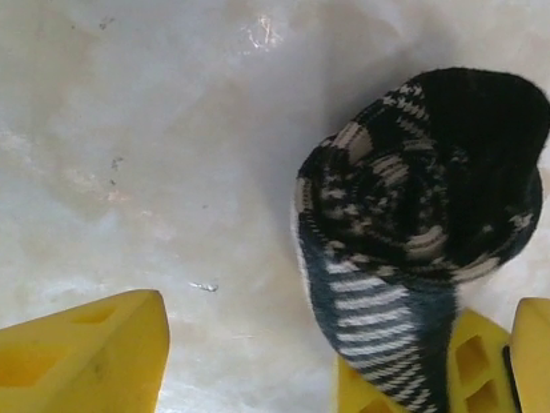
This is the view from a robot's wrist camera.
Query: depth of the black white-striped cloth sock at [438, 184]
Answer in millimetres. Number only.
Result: 130
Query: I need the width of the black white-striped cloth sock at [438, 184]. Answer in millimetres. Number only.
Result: 51
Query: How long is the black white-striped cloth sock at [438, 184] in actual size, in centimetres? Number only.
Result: 8.5
